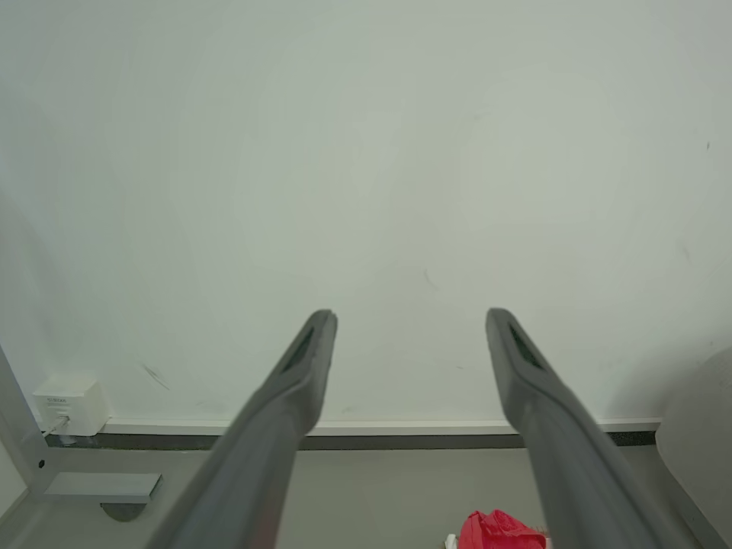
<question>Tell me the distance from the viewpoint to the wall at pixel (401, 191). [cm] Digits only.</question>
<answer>54.7</answer>
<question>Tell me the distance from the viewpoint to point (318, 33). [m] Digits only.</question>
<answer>0.480</answer>
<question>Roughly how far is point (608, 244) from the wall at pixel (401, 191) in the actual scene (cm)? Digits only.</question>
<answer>34.9</answer>
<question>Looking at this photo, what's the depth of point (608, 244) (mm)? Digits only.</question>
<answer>566</answer>
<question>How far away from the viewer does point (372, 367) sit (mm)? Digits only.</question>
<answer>667</answer>
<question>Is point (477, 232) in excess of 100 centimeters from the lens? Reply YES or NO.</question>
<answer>NO</answer>
